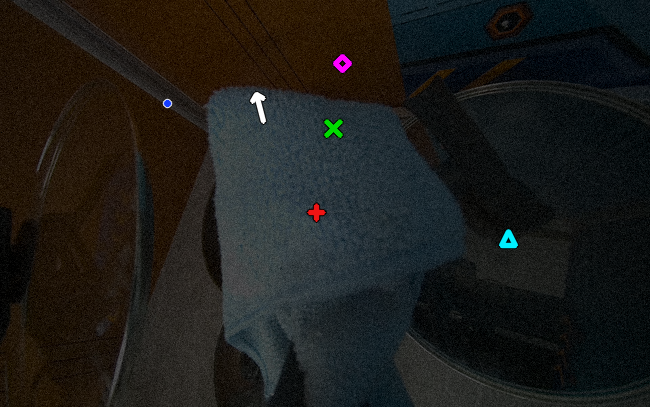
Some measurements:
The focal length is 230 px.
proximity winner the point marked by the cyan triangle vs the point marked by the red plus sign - the point marked by the red plus sign
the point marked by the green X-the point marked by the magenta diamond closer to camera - the point marked by the green X
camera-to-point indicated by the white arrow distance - 78mm
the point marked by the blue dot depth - 656mm
